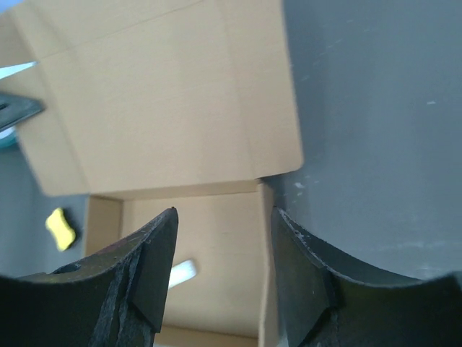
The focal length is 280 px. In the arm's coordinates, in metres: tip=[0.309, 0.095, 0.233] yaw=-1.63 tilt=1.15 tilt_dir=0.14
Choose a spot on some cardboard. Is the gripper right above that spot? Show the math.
Cardboard: at (169, 93)
Where the gripper would land: (298, 231)
Offset right in the image ≈ -0.100 m
Offset up in the image ≈ 0.135 m
Image right, in the arm's axes = (cos(yaw), sin(yaw)) = (cos(-1.63), sin(-1.63)) = (-0.059, -0.998)
Image up, in the arm's axes = (-sin(yaw), cos(yaw)) = (0.998, -0.059)
Move = offset right × image right + offset up × image up = -0.100 × (-0.059, -0.998) + 0.135 × (0.998, -0.059) = (0.141, 0.092) m
Goal = tip + move = (0.309, 0.095) + (0.141, 0.092) = (0.450, 0.187) m
Length of the move = √(0.141² + 0.092²) = 0.168 m
Lined up (within 0.02 m)? 0.168 ≥ 0.02, so no
